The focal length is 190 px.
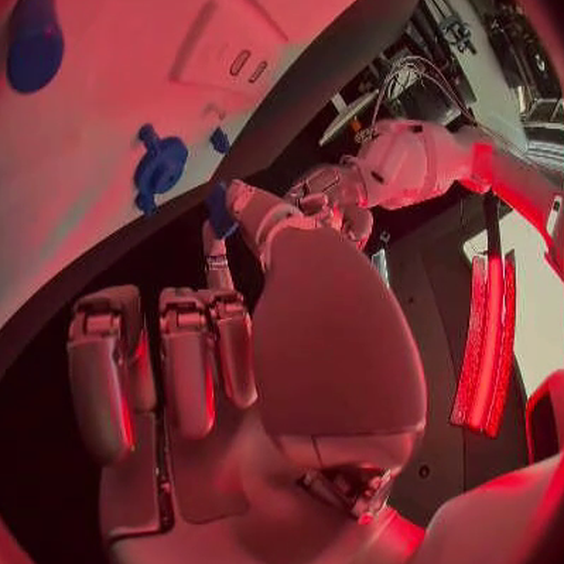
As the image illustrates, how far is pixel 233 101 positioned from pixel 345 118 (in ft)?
4.805

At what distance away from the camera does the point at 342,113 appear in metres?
1.222

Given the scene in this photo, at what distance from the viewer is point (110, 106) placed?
63mm

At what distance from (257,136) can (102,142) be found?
30.2cm

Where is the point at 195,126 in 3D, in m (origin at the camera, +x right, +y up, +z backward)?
(-0.086, 0.128, -0.155)

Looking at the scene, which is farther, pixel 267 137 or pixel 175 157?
pixel 267 137

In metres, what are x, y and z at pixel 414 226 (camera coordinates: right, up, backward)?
(1.949, 0.609, -2.364)

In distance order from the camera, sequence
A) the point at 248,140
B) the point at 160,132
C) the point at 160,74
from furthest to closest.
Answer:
the point at 248,140 > the point at 160,132 > the point at 160,74

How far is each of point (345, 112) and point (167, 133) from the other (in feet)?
5.087

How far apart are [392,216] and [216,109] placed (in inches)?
119.10

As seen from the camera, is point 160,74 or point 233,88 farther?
point 233,88

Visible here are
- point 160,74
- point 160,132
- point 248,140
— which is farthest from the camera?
point 248,140

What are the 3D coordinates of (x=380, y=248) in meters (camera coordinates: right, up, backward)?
(1.613, 0.422, -2.856)

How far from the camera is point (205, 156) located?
0.226 metres

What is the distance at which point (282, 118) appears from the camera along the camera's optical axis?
333 millimetres

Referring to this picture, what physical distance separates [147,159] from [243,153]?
10.13 inches

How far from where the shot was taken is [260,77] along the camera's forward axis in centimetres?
15.3

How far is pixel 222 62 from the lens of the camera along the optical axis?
10.2cm

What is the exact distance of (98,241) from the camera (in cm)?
14.6

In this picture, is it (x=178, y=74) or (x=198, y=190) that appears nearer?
(x=178, y=74)

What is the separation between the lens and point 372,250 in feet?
9.587

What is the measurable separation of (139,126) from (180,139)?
55 millimetres

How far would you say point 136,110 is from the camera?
8.3 cm
